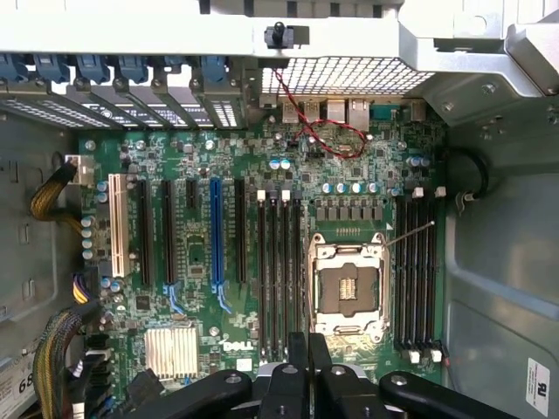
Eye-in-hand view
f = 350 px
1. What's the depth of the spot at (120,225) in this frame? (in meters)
It's 0.280 m away.
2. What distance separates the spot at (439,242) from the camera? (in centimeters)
The depth is 31.5 cm.
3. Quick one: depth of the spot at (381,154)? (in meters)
I'd say 0.306 m.
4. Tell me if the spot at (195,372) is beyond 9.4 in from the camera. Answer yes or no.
Yes
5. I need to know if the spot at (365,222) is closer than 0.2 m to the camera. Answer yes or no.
No
